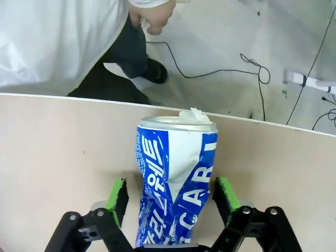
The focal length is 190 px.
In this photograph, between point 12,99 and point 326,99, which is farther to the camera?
point 326,99

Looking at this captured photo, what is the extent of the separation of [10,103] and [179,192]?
0.695ft

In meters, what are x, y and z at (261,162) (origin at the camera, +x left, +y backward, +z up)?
(-0.079, -0.144, -0.028)

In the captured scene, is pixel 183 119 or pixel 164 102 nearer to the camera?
pixel 183 119

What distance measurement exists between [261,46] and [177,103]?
1.920 feet

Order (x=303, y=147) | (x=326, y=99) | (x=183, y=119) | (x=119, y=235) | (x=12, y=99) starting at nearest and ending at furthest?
1. (x=119, y=235)
2. (x=183, y=119)
3. (x=303, y=147)
4. (x=12, y=99)
5. (x=326, y=99)

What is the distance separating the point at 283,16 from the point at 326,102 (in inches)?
23.62

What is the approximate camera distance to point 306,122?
930mm

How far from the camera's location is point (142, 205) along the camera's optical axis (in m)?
0.137

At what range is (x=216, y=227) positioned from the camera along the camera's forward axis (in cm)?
15.8

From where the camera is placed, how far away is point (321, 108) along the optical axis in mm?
904

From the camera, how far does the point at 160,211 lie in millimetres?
118

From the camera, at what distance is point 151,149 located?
0.360 feet

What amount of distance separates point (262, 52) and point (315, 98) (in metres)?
0.452

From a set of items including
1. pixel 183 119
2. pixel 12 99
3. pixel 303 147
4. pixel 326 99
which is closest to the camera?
pixel 183 119

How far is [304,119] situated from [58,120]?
120.8 cm

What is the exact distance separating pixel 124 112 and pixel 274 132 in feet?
0.412

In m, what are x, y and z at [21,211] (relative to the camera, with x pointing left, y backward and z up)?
(0.207, -0.190, -0.116)

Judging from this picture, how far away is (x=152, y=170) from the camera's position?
113 millimetres

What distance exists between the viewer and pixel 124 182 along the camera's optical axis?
14.1cm

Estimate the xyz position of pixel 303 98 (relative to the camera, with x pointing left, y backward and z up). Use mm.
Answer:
(-813, -918, 185)

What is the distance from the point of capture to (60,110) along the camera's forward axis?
0.158m

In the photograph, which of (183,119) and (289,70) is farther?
(289,70)
